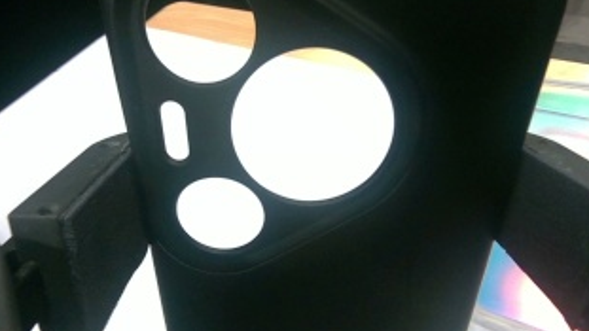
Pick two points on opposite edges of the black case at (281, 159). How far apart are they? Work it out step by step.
Physical size ≈ 7.7 cm
Edge pixels: (135, 159), (517, 159)
Size in the image = 517 − 135 = 382 px
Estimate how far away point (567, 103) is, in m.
0.367
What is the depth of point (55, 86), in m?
0.543
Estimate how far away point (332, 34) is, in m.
0.072
